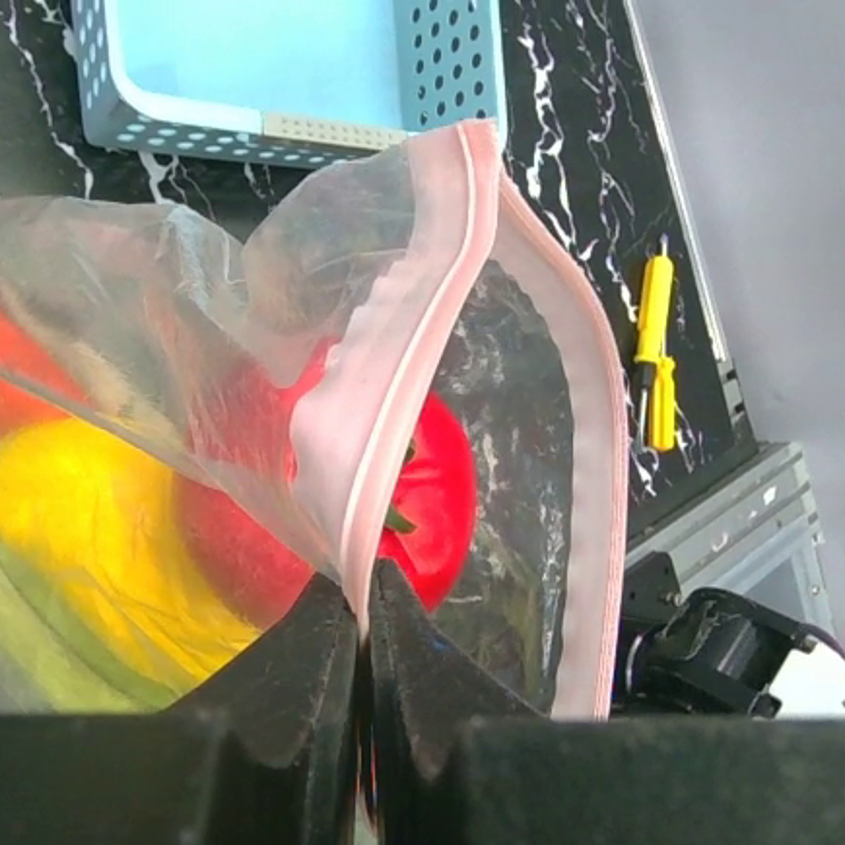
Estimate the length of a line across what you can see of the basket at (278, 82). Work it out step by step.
Actual size ≈ 21.3 cm
Edge pixels: (80, 83), (502, 83)
Apparent size = 502 − 80 = 422 px
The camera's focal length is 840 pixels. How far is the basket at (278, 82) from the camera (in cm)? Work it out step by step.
Distance = focal length × actual size ÷ apparent size = 840 × 21.3 ÷ 422 = 42.4 cm
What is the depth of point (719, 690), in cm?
45.9
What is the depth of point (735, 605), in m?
0.49
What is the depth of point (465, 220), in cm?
13.8
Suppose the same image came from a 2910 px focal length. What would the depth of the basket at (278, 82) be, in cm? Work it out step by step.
Distance = focal length × actual size ÷ apparent size = 2910 × 21.3 ÷ 422 = 146.9 cm
